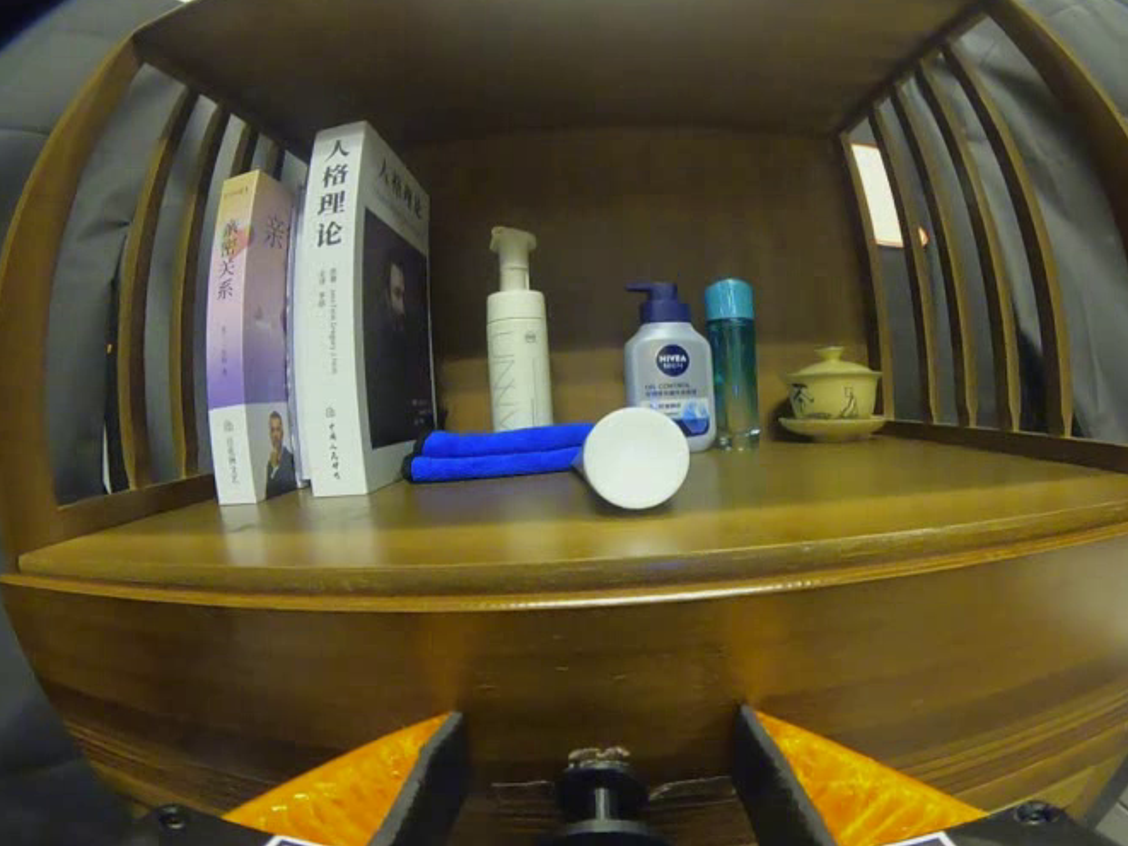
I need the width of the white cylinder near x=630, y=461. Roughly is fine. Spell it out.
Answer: four centimetres
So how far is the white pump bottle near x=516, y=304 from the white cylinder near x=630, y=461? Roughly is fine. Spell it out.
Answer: twenty-three centimetres
